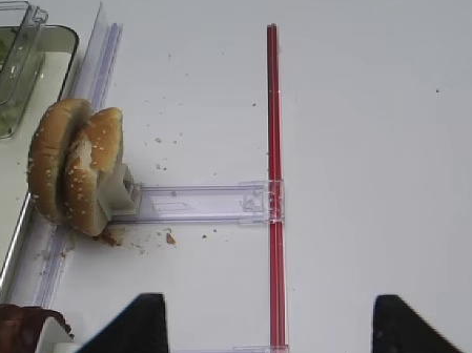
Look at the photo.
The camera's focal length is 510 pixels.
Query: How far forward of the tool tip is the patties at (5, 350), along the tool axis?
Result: Approx. 12.7 centimetres
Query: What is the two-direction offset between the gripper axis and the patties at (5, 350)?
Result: Left 14.0 centimetres / down 10.5 centimetres
